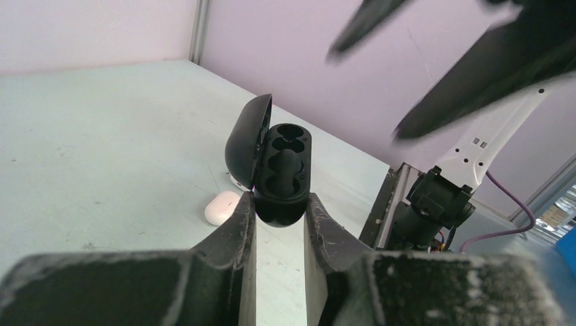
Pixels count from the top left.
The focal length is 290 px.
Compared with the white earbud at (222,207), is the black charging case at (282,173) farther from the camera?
nope
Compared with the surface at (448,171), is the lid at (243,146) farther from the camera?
nope
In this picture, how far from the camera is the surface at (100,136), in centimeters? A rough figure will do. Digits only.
49
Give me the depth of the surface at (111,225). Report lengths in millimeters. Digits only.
361
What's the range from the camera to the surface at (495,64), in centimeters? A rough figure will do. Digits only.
10
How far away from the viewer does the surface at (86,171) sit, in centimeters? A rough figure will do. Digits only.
42
